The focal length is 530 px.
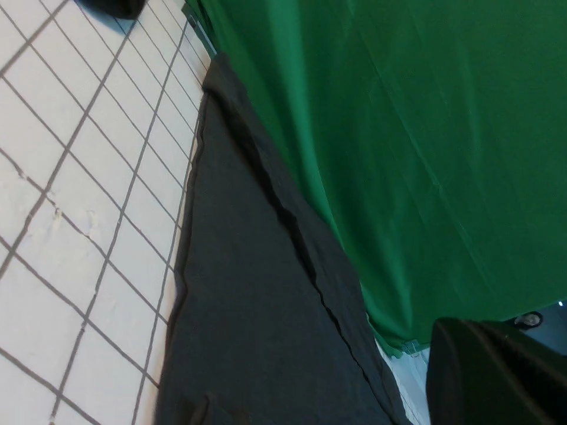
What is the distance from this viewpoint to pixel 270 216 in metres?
0.56

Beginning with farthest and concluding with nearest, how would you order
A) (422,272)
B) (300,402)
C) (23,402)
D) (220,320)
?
(422,272), (300,402), (220,320), (23,402)

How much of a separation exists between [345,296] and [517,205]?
27.3 cm

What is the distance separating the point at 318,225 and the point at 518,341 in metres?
0.62

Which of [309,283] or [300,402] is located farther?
[309,283]

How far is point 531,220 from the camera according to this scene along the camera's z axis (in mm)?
765

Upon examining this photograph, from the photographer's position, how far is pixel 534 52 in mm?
620

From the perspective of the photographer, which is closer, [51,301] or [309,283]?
[51,301]

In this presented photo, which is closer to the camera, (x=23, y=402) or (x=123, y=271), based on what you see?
(x=23, y=402)

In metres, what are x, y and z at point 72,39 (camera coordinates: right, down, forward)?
(-0.131, -0.107, 0.331)

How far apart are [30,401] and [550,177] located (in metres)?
0.70

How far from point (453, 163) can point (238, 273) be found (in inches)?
15.68

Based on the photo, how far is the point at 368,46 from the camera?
61.8 cm

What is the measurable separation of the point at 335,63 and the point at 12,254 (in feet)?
1.58

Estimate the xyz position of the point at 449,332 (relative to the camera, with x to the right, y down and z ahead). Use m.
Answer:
(0.033, 0.024, 0.107)

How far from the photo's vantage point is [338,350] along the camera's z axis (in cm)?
62.8

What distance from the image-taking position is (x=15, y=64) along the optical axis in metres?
0.27

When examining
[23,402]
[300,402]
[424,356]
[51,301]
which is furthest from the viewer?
[424,356]

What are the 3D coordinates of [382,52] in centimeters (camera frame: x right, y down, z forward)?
(11.4, -18.5, 62.2)

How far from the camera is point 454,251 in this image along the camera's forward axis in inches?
31.67

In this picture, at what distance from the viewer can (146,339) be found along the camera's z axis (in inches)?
11.49

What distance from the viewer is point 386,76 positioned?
25.15 inches

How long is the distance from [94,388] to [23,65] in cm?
16.7
